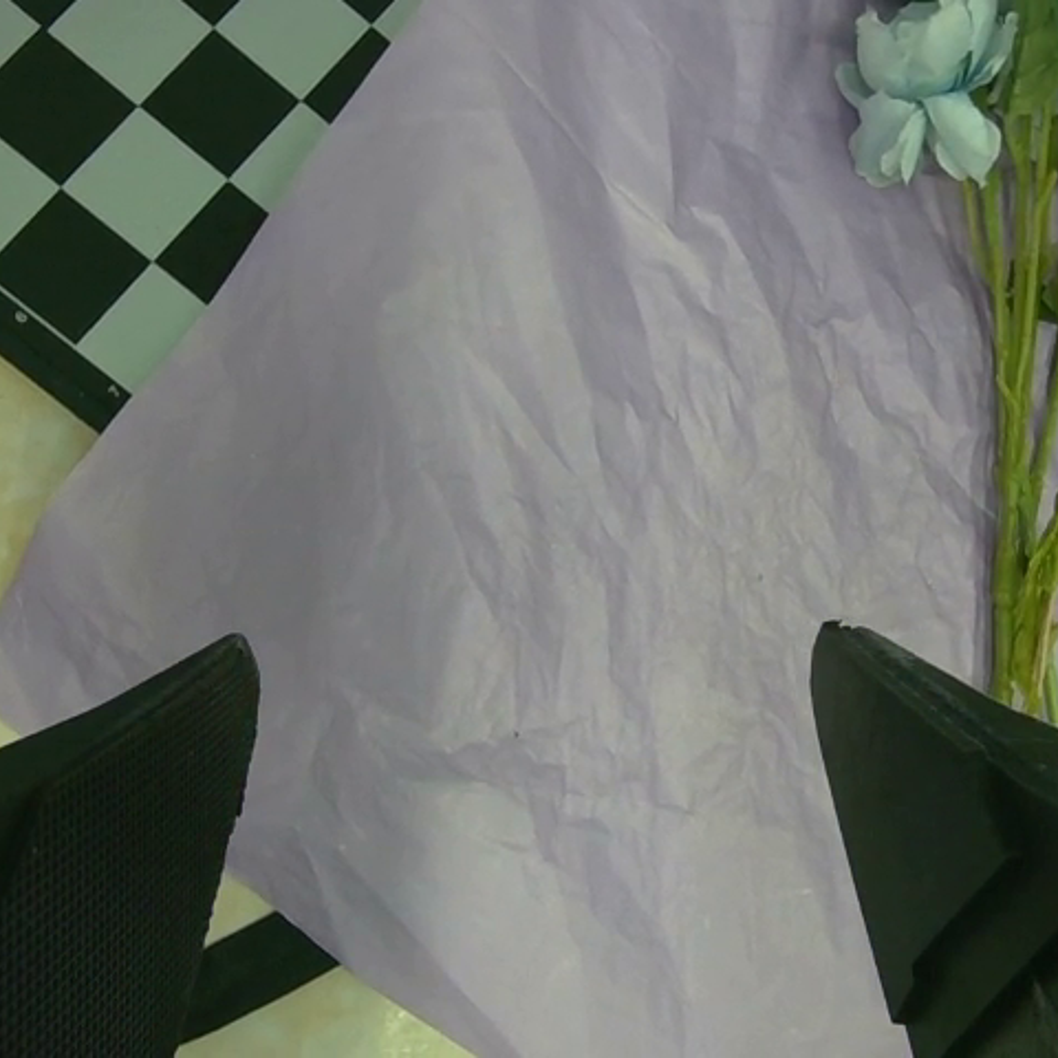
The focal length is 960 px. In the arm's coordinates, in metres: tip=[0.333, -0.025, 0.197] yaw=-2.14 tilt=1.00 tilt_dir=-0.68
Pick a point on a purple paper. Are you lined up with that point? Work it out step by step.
Purple paper: at (547, 441)
Where the gripper would land if lowered straight down: (458, 650)
Offset right in the image ≈ 0.028 m
Offset up in the image ≈ 0.068 m
Image right, in the arm's axes = (cos(yaw), sin(yaw)) = (cos(-2.14), sin(-2.14)) = (-0.539, -0.842)
Image up, in the arm's axes = (-sin(yaw), cos(yaw)) = (0.842, -0.539)
Move = offset right * image right + offset up * image up = 0.028 * (-0.539, -0.842) + 0.068 * (0.842, -0.539) = (0.042, -0.060) m
Target = tip + move = (0.333, -0.025) + (0.042, -0.060) = (0.375, -0.085) m
Length of the move = sqrt(0.042^2 + (-0.060)^2) = 0.073 m
Lined up (within 0.02 m)? 0.073 >= 0.02, so no
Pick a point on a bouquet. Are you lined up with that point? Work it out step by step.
Bouquet: at (1015, 93)
Where the gripper would land if lowered straight down: (458, 650)
Offset right in the image ≈ 0.191 m
Offset up in the image ≈ 0.196 m
Image right, in the arm's axes = (cos(yaw), sin(yaw)) = (cos(-2.14), sin(-2.14)) = (-0.539, -0.842)
Image up, in the arm's axes = (-sin(yaw), cos(yaw)) = (0.842, -0.539)
Move = offset right * image right + offset up * image up = 0.191 * (-0.539, -0.842) + 0.196 * (0.842, -0.539) = (0.062, -0.266) m
Target = tip + move = (0.333, -0.025) + (0.062, -0.266) = (0.395, -0.291) m
Length of the move = sqrt(0.062^2 + (-0.266)^2) = 0.273 m
Lined up (within 0.02 m)? 0.273 >= 0.02, so no
